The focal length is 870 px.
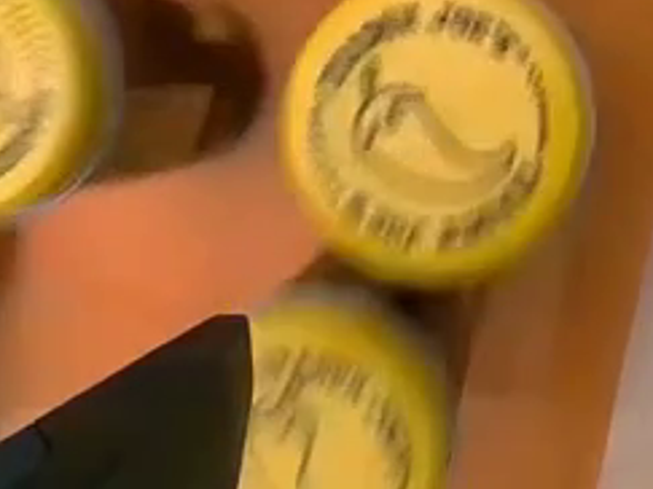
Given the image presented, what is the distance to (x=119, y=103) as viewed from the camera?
0.498 feet

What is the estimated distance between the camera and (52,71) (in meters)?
0.142

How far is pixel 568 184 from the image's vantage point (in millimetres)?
125

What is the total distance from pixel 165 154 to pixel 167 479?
0.133 meters

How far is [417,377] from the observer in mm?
138

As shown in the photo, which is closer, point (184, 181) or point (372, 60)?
point (372, 60)

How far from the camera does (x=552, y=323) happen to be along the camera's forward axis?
0.197 m

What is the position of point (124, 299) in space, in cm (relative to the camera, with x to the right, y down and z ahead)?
(-6.0, 1.6, 26.6)

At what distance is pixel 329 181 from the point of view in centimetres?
13.2

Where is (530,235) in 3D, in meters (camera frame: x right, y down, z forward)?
(0.030, -0.001, 0.126)

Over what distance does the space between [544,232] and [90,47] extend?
80mm

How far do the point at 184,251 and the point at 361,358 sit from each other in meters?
0.133

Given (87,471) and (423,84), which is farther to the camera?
(423,84)

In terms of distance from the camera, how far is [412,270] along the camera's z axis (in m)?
0.131

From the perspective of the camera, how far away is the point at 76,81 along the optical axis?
14.3 centimetres

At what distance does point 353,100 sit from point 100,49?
4.7cm

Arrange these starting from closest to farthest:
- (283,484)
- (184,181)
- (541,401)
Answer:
1. (283,484)
2. (541,401)
3. (184,181)
